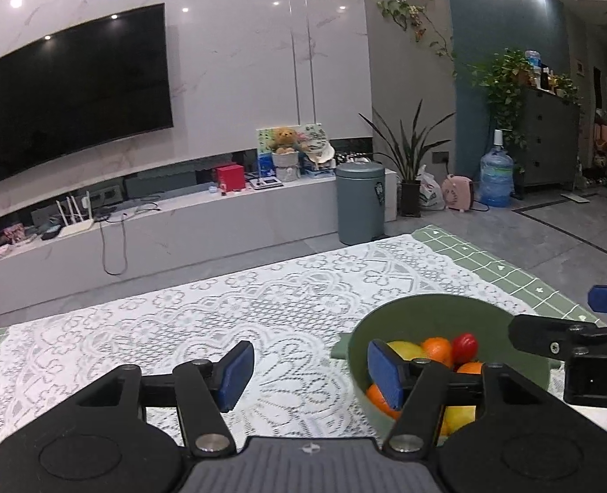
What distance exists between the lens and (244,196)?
1.603 m

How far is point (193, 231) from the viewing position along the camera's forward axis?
1564mm

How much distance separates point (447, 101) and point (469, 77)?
0.332 m

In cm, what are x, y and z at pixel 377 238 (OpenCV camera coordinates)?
(38.6, -4.6, 169.1)

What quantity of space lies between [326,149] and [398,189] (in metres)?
0.525

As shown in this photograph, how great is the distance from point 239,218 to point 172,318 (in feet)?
3.864

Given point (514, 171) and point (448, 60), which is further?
point (514, 171)

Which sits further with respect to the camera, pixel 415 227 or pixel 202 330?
pixel 415 227

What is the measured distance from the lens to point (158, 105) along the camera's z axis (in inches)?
56.54

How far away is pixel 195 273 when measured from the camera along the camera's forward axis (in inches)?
60.93

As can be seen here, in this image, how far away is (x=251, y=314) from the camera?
49.0cm

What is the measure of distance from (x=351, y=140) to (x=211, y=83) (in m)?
0.924

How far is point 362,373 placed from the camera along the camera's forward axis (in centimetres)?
29.6

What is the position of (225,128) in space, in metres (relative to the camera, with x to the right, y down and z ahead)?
(-0.424, -0.652, 1.697)

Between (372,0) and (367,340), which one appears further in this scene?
(372,0)

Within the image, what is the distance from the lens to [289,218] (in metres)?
1.723

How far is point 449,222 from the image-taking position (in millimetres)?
1921
